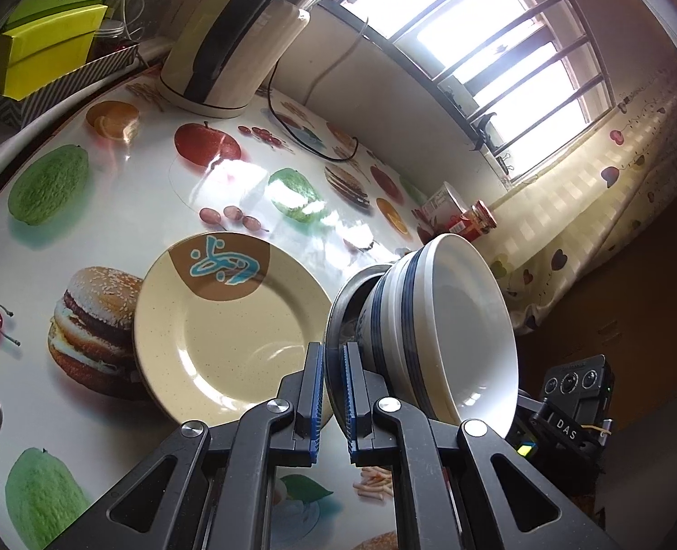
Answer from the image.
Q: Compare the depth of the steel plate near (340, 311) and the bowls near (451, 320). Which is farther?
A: The bowls is deeper.
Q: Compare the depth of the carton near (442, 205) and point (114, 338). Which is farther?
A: The carton near (442, 205) is deeper.
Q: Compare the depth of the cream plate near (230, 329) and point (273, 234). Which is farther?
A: Point (273, 234) is deeper.
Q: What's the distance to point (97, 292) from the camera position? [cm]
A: It's about 13.0 cm away.
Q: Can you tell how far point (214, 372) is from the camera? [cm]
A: That's 14.4 cm.
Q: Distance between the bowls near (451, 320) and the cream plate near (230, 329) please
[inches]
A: ~5.4 in
